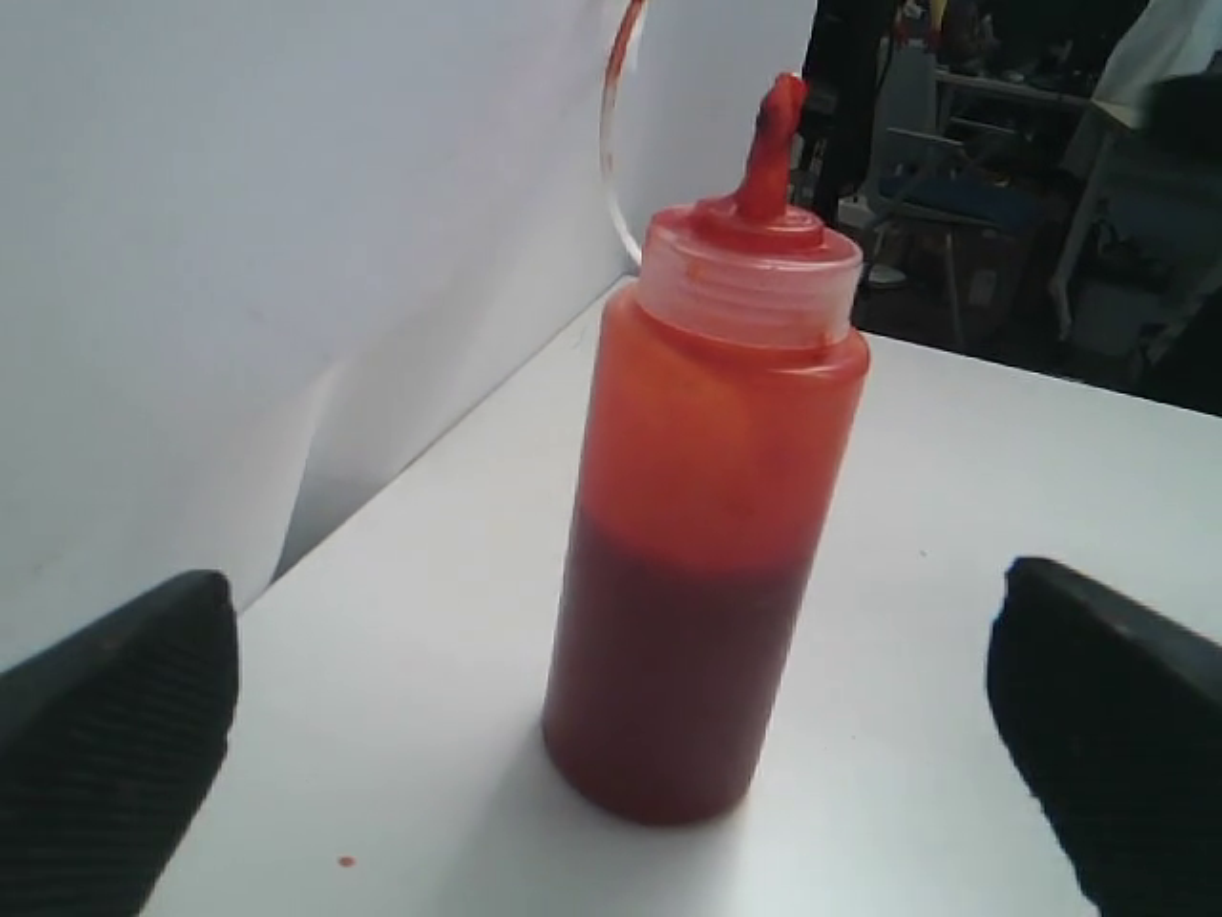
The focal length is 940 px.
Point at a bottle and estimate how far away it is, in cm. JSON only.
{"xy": [707, 553], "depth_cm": 23.3}
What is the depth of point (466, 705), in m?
0.316
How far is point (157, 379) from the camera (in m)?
0.248
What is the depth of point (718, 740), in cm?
26.5
